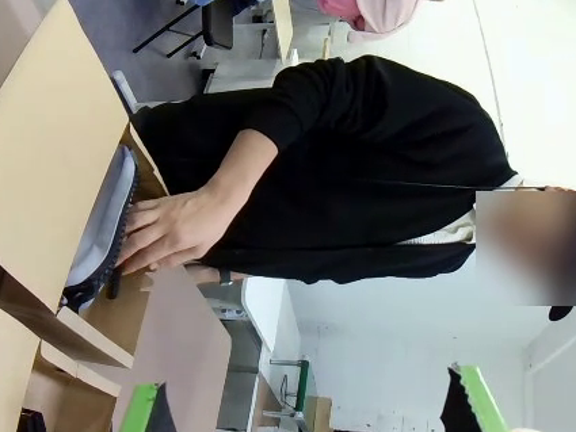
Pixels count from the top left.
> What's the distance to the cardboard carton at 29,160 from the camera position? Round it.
36 cm
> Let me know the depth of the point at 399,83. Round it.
73 cm
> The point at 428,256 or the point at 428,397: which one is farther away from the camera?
the point at 428,397
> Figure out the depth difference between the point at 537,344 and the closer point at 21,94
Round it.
331 cm
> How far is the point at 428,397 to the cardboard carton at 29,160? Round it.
387 cm
